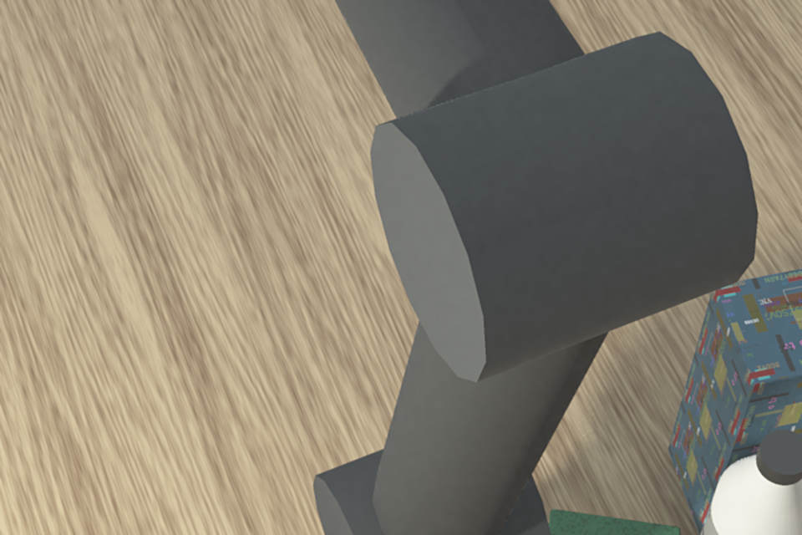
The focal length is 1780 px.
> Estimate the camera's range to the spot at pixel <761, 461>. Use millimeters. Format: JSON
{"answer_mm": 1029}
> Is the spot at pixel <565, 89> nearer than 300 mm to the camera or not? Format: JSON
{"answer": false}
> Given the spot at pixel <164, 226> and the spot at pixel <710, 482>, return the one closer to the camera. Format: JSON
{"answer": "spot at pixel <710, 482>"}
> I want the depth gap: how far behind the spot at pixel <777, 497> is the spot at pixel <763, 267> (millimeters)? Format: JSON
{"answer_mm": 302}
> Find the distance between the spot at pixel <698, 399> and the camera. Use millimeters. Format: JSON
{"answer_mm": 1158}
